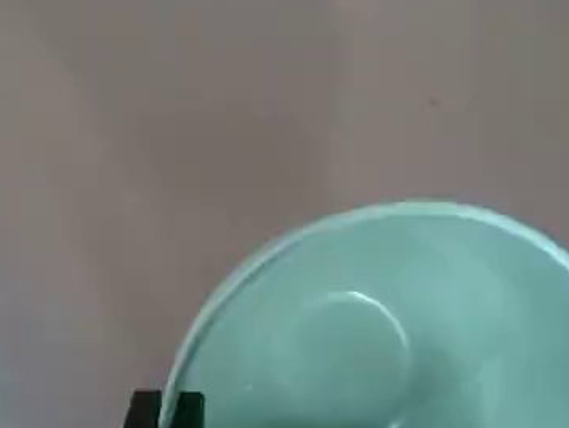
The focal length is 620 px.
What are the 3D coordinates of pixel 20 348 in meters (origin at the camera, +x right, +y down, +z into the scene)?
(-0.139, 0.071, 0.310)

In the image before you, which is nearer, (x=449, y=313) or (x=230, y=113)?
(x=449, y=313)

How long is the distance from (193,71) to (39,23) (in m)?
0.074

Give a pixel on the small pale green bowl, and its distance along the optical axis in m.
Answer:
(409,377), 0.190 m

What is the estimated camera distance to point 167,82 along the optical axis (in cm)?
28.3

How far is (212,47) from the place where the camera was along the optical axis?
281 millimetres

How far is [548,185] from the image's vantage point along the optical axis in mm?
310

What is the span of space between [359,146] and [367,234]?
0.136 m

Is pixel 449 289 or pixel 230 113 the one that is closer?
pixel 449 289

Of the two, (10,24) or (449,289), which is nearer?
(449,289)

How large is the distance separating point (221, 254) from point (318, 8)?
0.399 feet

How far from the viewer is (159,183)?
0.294 meters

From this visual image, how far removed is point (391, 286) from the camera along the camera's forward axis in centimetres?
18.0

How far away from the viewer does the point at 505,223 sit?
149 mm

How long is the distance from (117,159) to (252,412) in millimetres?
155

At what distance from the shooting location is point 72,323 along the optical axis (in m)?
0.308

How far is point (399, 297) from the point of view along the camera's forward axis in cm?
18.1

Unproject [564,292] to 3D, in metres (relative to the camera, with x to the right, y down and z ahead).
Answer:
(0.067, 0.019, 0.159)
